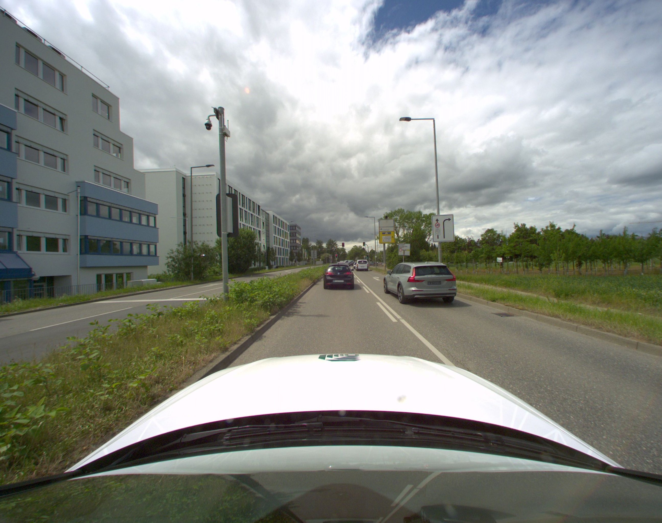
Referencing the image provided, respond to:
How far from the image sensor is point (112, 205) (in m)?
26.3

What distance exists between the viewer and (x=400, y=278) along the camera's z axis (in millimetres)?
9085

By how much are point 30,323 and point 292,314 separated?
7573 millimetres

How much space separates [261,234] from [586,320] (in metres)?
71.4

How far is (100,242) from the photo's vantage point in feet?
82.2

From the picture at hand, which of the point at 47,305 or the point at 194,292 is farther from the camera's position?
the point at 194,292

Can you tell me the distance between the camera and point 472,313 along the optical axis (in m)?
6.91

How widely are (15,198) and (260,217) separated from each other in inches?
2072

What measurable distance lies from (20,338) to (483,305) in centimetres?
1210

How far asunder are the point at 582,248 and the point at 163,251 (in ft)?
195

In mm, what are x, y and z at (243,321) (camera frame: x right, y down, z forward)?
(-1909, 1245, 5116)

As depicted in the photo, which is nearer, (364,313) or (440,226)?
(364,313)

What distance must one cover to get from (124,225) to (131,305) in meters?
23.7

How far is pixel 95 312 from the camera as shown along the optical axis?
873 centimetres

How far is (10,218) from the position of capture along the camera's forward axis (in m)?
18.1

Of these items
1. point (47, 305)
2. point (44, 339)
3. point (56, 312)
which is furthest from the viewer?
point (47, 305)

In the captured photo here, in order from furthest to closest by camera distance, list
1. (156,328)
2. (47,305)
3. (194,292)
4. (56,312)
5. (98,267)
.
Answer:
(98,267) > (194,292) > (47,305) > (56,312) > (156,328)

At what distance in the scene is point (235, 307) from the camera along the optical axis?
5891mm

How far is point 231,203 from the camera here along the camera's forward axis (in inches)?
317

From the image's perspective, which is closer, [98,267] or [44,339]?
[44,339]

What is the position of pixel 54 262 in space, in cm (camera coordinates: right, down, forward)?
(-2442, 23, 2154)

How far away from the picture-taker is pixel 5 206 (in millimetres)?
17887

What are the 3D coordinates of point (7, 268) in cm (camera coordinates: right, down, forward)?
(-2258, 60, 1704)
